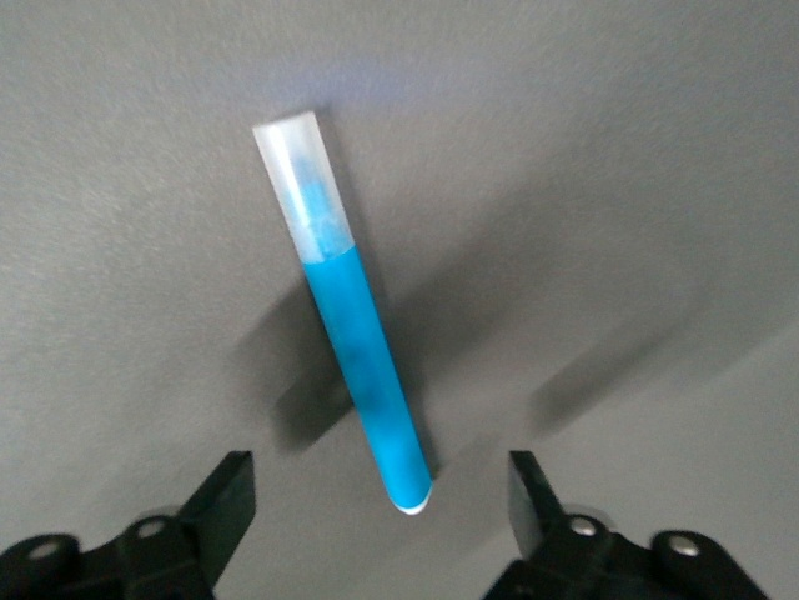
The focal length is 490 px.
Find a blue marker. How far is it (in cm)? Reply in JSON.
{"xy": [290, 143], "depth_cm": 11.9}
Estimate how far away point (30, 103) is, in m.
0.114
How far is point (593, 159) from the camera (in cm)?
13.0
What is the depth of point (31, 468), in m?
0.159
